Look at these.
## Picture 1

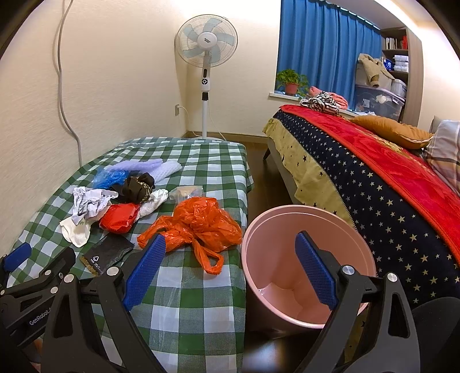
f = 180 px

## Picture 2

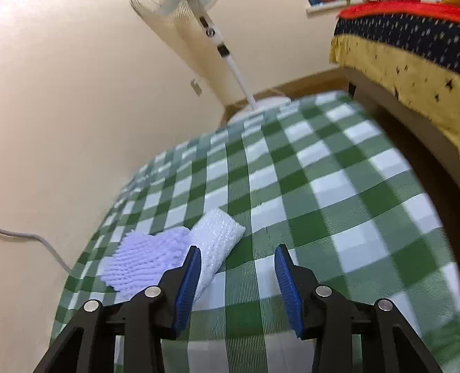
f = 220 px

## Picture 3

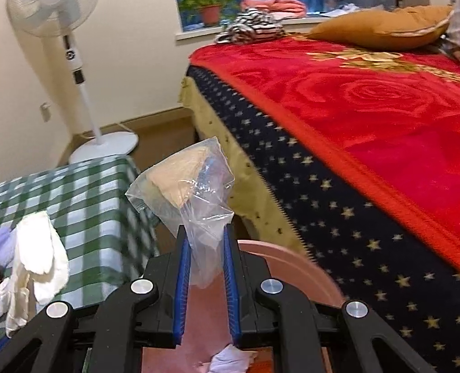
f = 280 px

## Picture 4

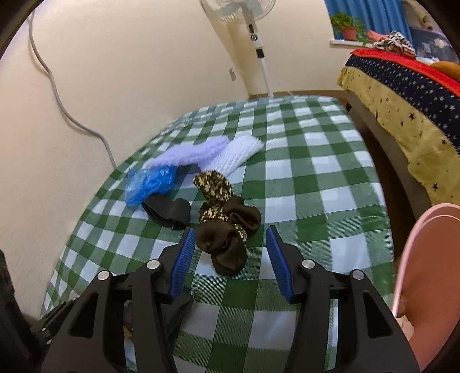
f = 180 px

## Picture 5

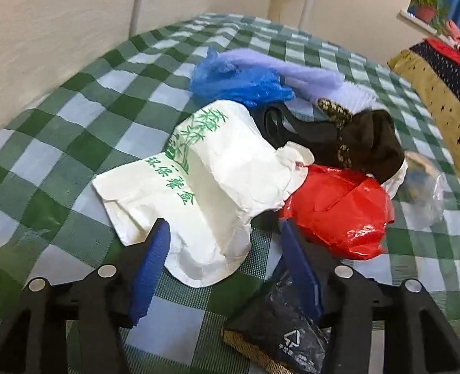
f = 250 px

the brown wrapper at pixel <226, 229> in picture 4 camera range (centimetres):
12.6
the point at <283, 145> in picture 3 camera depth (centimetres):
33.3
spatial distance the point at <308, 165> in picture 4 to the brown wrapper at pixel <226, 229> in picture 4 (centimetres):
13.4
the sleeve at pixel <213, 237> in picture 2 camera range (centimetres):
17.6
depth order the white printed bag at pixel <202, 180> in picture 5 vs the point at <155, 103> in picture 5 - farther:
point at <155, 103> in picture 5
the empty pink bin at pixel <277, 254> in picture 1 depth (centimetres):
38.6
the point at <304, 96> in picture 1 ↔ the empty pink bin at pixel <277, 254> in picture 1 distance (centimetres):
177.5
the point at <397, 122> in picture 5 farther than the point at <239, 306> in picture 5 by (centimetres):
14.8
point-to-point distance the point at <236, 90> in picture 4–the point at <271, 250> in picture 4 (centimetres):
121.3
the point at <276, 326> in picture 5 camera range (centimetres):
11.3
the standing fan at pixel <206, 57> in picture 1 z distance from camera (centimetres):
101.3
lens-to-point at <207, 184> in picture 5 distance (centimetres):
14.8
